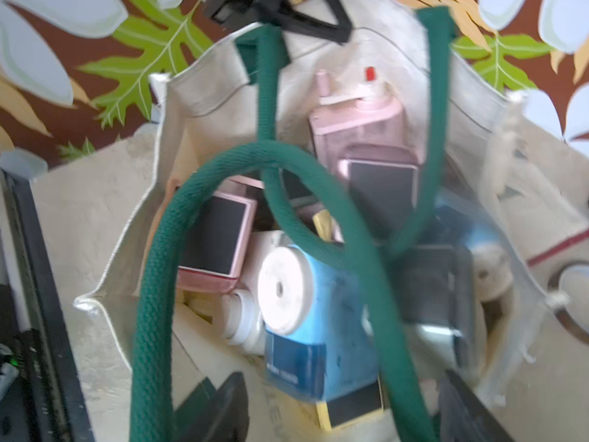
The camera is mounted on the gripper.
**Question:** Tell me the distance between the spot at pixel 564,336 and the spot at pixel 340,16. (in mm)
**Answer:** Roughly 377 mm.

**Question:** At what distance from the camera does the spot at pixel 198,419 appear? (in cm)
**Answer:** It's about 7.8 cm away.

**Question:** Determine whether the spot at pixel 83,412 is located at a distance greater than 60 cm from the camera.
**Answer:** No

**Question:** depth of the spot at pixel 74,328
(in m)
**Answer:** I'd say 0.385 m.

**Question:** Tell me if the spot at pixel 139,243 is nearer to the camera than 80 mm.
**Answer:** No

